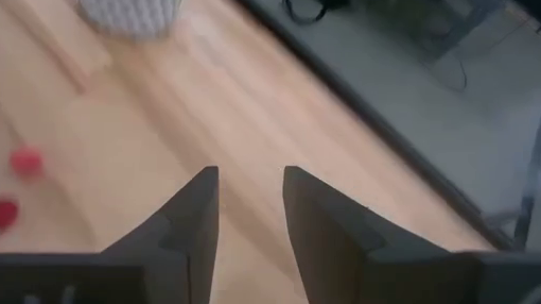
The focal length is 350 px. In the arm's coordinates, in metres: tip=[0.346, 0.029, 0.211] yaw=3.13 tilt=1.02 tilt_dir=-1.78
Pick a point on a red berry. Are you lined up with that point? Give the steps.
Red berry: pixel (0, 209)
Going straight down, the gripper lands at: (151, 295)
Offset right in the picture ~ -0.128 m
Offset up in the picture ~ 0.049 m
Picture right, in the arm's axes = (cos(yaw), sin(yaw)) = (cos(3.13), sin(3.13)) = (-1.000, 0.012)
Picture up, in the arm's axes = (-sin(yaw), cos(yaw)) = (-0.012, -1.000)
Move = offset right * picture right + offset up * picture up = -0.128 * (-1.000, 0.012) + 0.049 * (-0.012, -1.000) = (0.127, -0.051) m
Goal = tip + move = (0.346, 0.029) + (0.127, -0.051) = (0.473, -0.022) m
Length of the move = sqrt(0.127**2 + (-0.051)**2) = 0.137 m
Lined up (within 0.02 m)? 0.137 >= 0.02, so no
